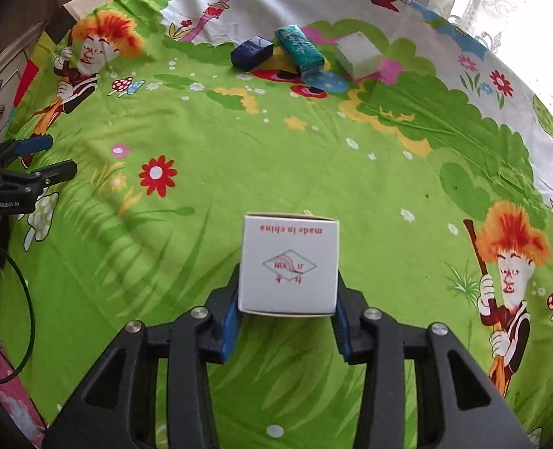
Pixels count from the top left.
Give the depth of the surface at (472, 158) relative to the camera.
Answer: approx. 17.4cm
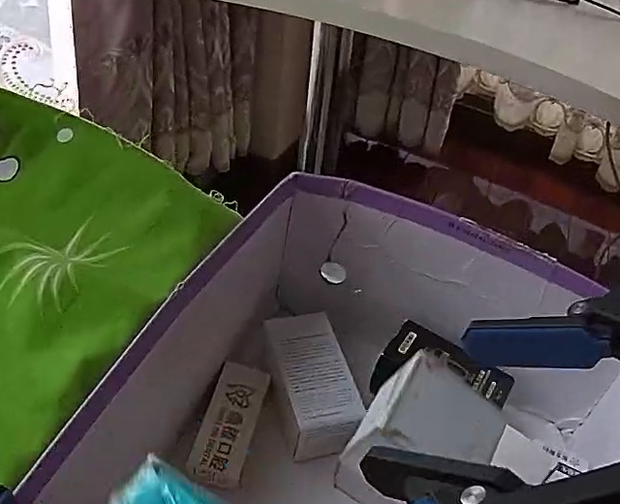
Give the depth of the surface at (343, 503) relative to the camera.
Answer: approx. 32.0cm
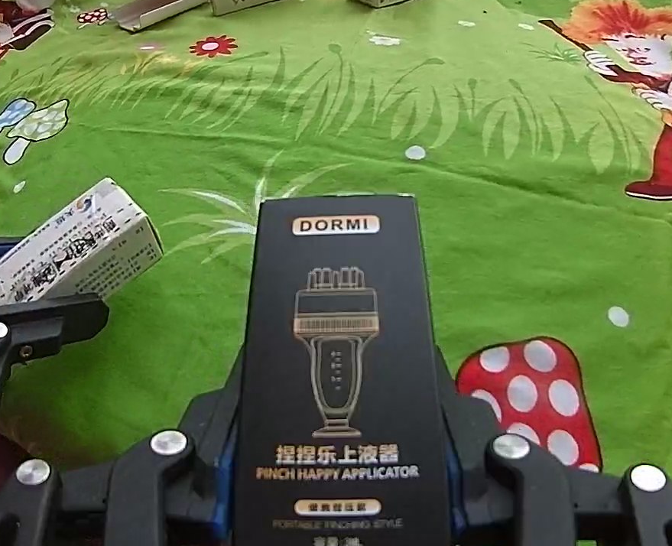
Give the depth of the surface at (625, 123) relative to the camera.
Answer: approx. 23.7cm
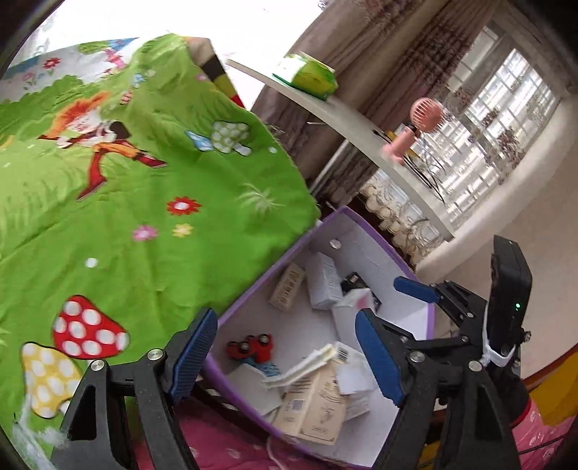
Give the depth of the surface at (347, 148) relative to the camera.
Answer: approx. 67.5cm
